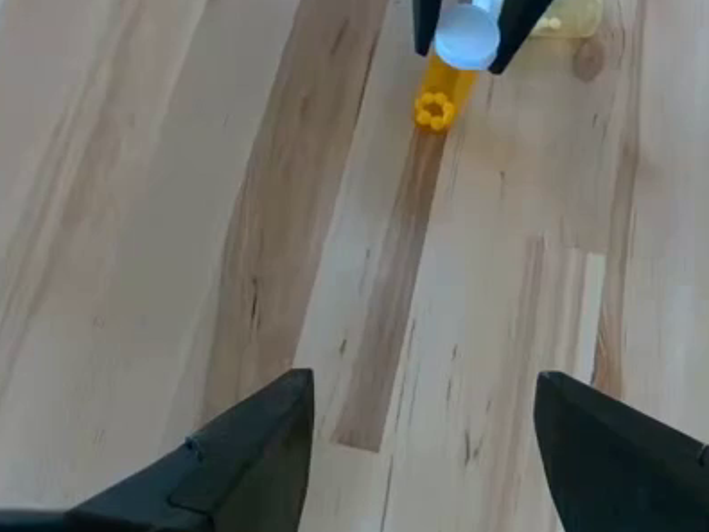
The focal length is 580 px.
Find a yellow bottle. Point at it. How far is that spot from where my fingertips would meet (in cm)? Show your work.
Where the fingertips would meet: at (436, 399), depth ≈ 11.0 cm
Yellow bottle: at (463, 49), depth ≈ 22.5 cm
Forward = object depth − fingertip depth = 22.5 − 11.0 = 11.5 cm
Right of the fingertips ≈ 2.1 cm
Down from the fingertips ≈ -11.5 cm
Distance = √(forward² + right² + down²) = √(11.5² + 2.1² + (-11.5)²) = 16.4 cm
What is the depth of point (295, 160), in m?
0.270
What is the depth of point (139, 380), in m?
0.238
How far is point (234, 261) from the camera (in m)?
0.255
